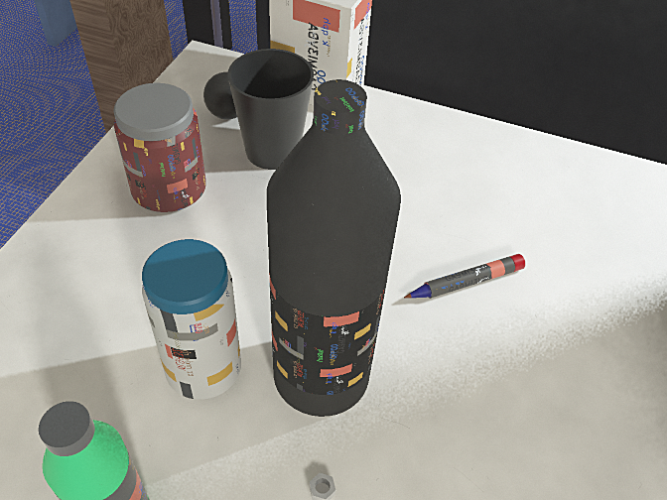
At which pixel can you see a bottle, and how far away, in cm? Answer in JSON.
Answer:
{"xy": [330, 255], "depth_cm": 42.0}

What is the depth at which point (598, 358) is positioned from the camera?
64.3 cm

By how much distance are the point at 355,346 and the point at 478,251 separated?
259mm

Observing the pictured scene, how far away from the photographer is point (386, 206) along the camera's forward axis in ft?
1.379

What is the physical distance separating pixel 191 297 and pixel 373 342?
152mm

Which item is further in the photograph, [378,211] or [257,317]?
[257,317]

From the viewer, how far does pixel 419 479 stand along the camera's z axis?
55.9 cm

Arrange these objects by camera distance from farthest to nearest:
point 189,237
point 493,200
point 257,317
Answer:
point 493,200 > point 189,237 > point 257,317

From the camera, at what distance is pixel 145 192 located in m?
0.709

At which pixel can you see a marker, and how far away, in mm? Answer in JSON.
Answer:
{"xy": [468, 277], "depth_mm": 678}

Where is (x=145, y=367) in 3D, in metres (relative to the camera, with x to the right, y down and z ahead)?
(-0.171, 0.107, 0.613)

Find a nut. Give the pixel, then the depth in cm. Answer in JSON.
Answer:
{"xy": [325, 480], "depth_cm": 54.8}

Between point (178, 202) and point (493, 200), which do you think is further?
point (493, 200)

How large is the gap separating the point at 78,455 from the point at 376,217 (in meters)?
0.234

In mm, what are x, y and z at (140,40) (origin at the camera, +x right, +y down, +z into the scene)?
(-554, -602, 1930)

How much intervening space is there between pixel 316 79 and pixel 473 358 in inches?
15.71

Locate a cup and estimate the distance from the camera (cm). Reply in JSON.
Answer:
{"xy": [270, 116], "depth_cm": 71.3}

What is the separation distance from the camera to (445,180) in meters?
0.789

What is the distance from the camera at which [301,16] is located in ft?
2.545

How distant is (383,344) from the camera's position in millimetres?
641

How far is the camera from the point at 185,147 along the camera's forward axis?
676 millimetres
